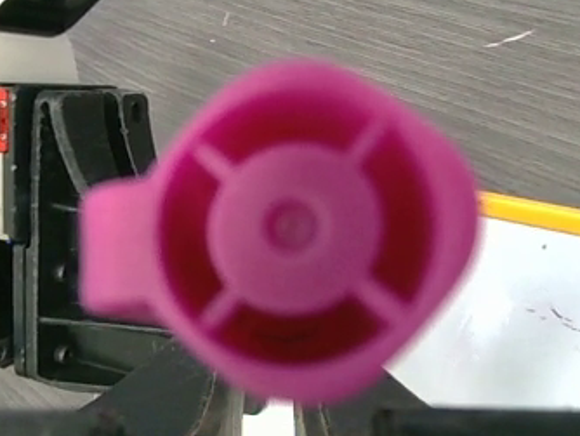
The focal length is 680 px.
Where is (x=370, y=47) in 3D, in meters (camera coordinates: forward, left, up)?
(0.389, -0.046, 0.097)

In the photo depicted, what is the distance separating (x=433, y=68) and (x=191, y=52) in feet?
0.546

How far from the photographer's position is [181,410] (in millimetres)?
79

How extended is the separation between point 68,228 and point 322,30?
0.237 meters

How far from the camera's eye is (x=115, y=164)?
0.242 meters

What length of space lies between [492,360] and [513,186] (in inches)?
6.13

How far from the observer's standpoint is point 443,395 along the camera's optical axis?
198 millimetres

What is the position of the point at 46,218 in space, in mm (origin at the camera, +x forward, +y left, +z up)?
(218, 79, 0)

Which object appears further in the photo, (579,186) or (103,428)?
(579,186)

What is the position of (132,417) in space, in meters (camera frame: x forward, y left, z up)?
(0.076, 0.018, -0.022)

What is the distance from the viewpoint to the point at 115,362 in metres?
0.228

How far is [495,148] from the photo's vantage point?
0.334 metres

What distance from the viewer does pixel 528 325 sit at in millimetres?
179

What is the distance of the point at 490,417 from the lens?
0.035 metres

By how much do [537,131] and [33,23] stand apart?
0.231m

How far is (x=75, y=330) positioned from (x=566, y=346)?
0.153 meters

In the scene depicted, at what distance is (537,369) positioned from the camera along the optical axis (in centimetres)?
18.0

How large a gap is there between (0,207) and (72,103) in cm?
4.0

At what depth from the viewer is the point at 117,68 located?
0.476 metres
